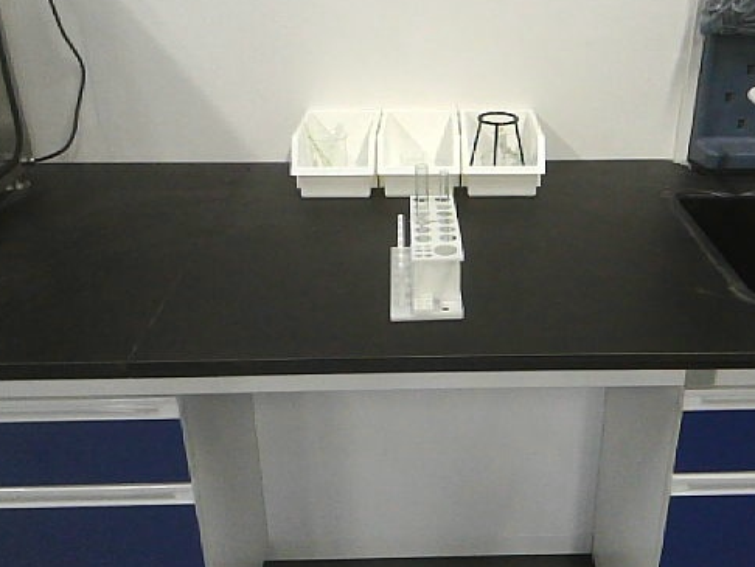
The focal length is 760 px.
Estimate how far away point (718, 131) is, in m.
1.589
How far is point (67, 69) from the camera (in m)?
1.537
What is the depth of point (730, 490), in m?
1.101
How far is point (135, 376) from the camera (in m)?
0.994
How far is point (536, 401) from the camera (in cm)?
143.6
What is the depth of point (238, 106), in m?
1.576
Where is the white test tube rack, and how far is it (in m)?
(426, 275), 1.053 m
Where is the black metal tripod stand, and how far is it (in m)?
(490, 118), 1.573 m
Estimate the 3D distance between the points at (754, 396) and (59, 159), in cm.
143.0
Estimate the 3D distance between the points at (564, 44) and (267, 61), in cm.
59.9
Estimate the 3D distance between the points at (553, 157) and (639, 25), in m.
0.310
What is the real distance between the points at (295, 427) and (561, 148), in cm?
78.2
